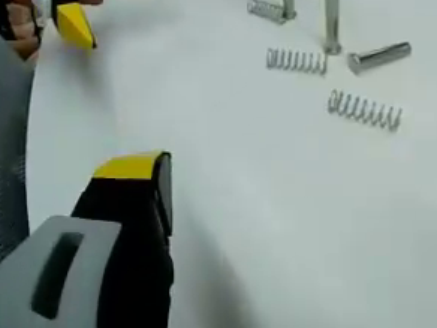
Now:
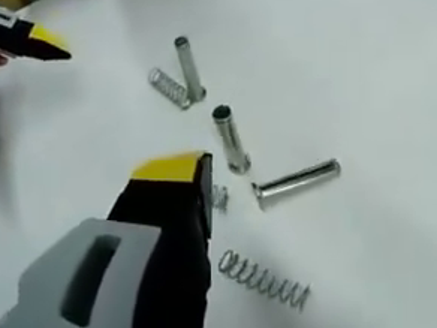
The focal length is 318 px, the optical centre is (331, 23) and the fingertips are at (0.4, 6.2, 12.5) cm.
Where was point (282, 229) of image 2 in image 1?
[373, 83]
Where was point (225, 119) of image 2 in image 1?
out of view
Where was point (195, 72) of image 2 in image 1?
out of view
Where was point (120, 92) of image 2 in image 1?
[216, 20]
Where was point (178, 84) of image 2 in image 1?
[276, 5]
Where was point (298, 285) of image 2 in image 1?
[392, 114]
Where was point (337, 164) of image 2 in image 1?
[409, 45]
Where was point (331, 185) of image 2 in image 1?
[405, 60]
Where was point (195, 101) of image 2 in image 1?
[288, 18]
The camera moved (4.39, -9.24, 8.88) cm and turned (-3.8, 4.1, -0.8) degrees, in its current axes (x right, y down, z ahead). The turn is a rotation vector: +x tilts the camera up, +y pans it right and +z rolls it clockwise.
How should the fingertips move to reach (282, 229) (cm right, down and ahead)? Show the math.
Match in image 1: (373, 83)
Lens distortion: too large to triangulate
Estimated depth ~ 16.1 cm
Right of the camera ~ -3.0 cm
Down from the camera ~ 12.4 cm
From the fingertips = (right, down, depth) - fingertips = (-3.0, 12.4, 16.1) - (0.4, 6.2, 12.5) = (-3.4, 6.2, 3.6) cm
Is that point where the fingertips would close? no
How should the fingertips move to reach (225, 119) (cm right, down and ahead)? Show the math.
Match in image 1: out of view, so can't triangulate
Estimated depth ~ 16.4 cm
Right of the camera ~ -5.9 cm
Down from the camera ~ 5.3 cm
From the fingertips = (right, down, depth) - fingertips = (-5.9, 5.3, 16.4) - (0.4, 6.2, 12.5) = (-6.3, -0.9, 3.9) cm
Is that point where the fingertips would close? no
